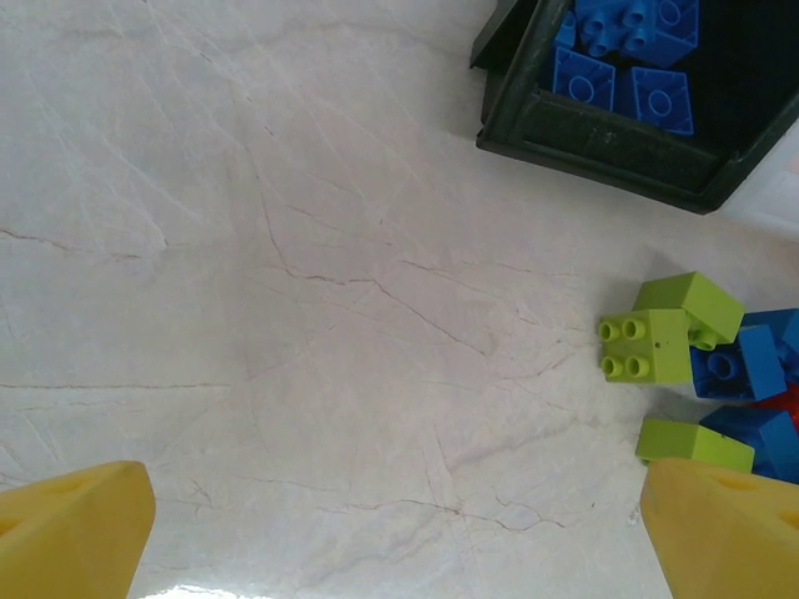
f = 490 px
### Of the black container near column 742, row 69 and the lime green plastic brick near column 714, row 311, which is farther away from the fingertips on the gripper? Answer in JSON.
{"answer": "black container"}

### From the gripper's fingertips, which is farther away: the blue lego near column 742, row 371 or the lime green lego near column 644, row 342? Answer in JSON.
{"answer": "blue lego"}

